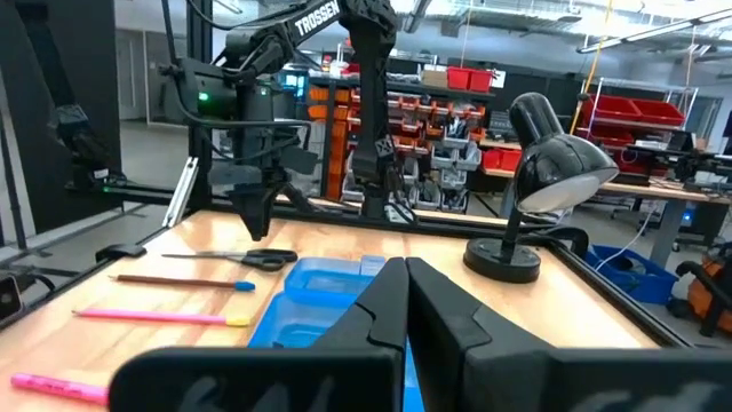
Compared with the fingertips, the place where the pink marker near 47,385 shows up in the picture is lower.
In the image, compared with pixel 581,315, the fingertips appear higher.
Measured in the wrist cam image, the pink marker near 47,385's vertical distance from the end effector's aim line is 7 inches down.
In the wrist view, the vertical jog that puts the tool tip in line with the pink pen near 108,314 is 7 inches down.
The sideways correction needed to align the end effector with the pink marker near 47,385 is 10 inches left.
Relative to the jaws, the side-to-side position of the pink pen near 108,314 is 11 inches left.
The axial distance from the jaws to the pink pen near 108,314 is 9 inches.
